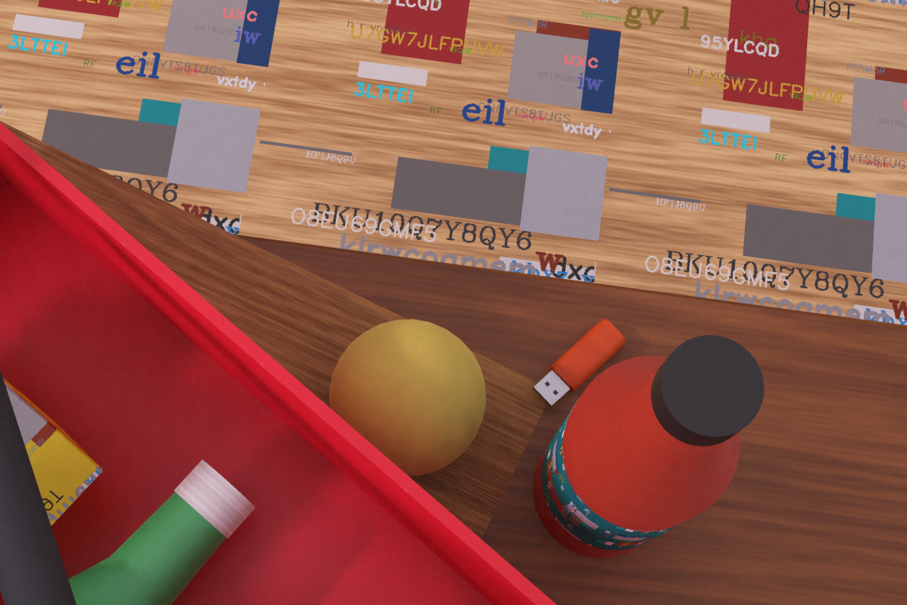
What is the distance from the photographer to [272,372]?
52.0cm

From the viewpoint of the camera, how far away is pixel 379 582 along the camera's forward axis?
2.024 feet

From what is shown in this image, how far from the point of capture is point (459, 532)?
0.51 m

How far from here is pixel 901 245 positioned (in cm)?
132.6

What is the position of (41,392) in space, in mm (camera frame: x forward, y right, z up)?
(632, -183, -40)

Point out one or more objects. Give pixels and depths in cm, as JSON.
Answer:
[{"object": "ball", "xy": [411, 393], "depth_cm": 57.4}, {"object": "bottle", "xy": [648, 446], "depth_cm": 45.2}]

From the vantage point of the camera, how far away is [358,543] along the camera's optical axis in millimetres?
621

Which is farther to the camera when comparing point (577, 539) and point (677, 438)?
point (577, 539)

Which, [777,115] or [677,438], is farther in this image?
[777,115]

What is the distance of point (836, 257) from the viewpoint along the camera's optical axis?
1321mm

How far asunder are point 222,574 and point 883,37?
1.00 m

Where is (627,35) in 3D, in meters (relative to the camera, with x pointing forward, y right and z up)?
(1.370, 0.167, 0.257)

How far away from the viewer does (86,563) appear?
2.014 feet

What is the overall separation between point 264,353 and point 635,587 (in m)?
0.21

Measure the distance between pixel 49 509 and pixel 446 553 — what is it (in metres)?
0.16

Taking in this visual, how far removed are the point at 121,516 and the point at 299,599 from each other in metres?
0.09

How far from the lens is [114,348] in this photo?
0.64 m

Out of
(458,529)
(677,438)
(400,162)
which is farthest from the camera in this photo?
(400,162)
